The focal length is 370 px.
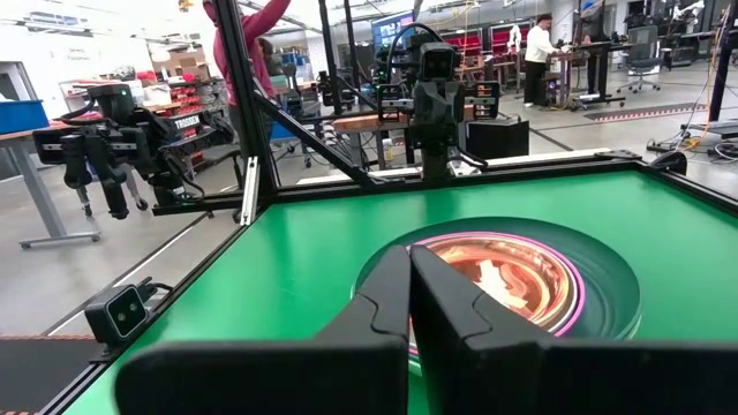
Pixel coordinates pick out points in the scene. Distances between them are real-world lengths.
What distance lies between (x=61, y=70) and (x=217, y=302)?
17.388ft

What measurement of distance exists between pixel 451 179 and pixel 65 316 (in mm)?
2703

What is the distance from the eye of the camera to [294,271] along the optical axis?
49.7cm

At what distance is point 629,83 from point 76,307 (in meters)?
6.48

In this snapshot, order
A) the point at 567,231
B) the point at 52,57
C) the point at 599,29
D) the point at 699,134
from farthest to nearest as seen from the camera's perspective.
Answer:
the point at 599,29
the point at 52,57
the point at 699,134
the point at 567,231

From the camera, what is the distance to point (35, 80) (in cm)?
407.5

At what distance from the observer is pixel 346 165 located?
0.76 m

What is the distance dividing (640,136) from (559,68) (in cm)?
191.1

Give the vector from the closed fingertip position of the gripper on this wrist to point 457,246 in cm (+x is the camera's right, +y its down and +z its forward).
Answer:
(8.5, 2.4, 29.7)

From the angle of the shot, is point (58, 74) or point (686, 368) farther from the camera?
point (58, 74)

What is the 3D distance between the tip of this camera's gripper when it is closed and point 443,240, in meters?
0.32

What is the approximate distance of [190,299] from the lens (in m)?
0.47

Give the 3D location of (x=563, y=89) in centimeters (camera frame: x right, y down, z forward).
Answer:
(260.6, -157.4, 498.4)

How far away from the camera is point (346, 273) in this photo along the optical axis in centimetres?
47.5

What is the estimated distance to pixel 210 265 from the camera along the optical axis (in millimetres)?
549

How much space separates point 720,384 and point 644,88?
21.824 ft

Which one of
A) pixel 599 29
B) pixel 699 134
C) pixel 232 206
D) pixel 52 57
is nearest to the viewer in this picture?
pixel 232 206

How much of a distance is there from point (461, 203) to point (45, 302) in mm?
3049

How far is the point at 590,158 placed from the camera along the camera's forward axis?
0.74 metres

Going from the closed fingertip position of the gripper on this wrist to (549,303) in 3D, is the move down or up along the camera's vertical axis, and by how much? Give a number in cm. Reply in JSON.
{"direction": "down", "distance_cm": 5.9}

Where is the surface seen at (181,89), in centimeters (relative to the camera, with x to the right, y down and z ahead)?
(-236.8, -149.4, 473.5)

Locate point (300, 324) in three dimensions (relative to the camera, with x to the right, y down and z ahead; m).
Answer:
(-0.070, 0.122, 0.388)

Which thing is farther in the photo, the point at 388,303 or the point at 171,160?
the point at 171,160

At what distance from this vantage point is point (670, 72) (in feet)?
17.04

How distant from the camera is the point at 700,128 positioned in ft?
10.85

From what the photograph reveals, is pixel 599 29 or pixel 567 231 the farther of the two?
pixel 599 29

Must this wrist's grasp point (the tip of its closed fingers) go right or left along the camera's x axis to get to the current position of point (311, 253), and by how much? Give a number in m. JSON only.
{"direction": "left", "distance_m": 0.092}
